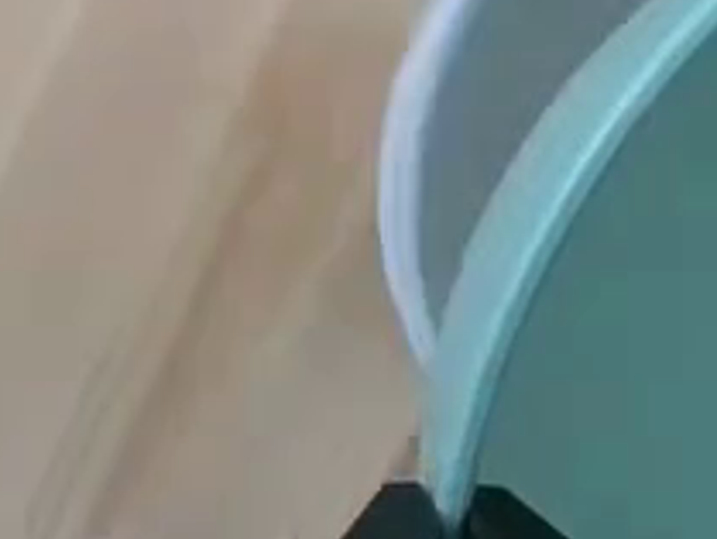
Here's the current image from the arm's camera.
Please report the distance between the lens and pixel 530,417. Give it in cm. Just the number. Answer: 11.7
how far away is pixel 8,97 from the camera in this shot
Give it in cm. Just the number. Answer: 29.4
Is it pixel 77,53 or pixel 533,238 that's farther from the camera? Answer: pixel 77,53
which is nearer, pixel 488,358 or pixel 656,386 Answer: pixel 488,358
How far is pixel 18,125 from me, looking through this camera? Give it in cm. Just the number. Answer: 29.5
